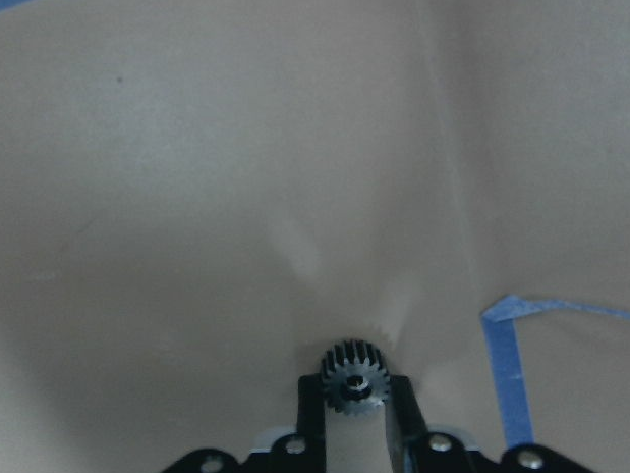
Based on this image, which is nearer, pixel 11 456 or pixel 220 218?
pixel 220 218

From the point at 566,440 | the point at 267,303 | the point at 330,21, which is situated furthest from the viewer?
the point at 566,440

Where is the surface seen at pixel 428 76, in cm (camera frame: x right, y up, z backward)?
(3.1, 4.4, -12.9)

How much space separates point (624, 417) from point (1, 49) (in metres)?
0.230

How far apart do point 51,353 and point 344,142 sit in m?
0.114

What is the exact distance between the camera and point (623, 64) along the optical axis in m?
0.130

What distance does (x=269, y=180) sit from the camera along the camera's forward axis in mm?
136

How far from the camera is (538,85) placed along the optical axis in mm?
131

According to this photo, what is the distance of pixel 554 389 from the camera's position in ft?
0.539

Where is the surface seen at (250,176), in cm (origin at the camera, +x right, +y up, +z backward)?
(-1.8, 1.7, -13.6)

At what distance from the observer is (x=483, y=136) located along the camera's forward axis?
13.5cm

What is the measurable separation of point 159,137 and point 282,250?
48mm

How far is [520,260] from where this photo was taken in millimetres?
148

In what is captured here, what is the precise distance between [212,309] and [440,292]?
0.072 meters

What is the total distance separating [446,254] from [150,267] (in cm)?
9.1

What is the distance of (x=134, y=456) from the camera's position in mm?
166

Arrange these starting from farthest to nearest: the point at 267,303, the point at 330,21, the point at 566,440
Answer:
the point at 566,440, the point at 267,303, the point at 330,21

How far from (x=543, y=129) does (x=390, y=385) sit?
89mm

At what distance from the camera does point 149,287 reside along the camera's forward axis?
145mm

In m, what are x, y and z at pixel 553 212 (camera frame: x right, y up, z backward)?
(0.072, 0.007, -0.143)

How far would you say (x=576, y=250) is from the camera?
0.484ft

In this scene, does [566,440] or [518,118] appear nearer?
[518,118]
